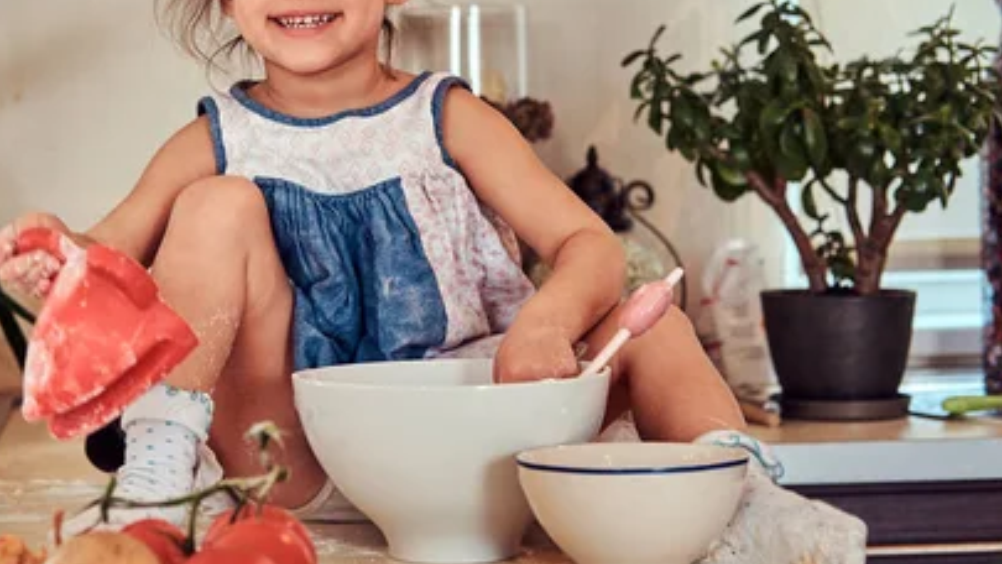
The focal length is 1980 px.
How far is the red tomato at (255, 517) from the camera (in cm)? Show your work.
Edge pixels: (204, 537), (314, 545)
Physical size ~ 5.5 cm
Size in the image = sqrt((314 - 204)**2 + (545 - 537)**2) = 110 px
Distance = focal length * physical size / size in the image = 1980 * 5.5 / 110 = 99.0 cm
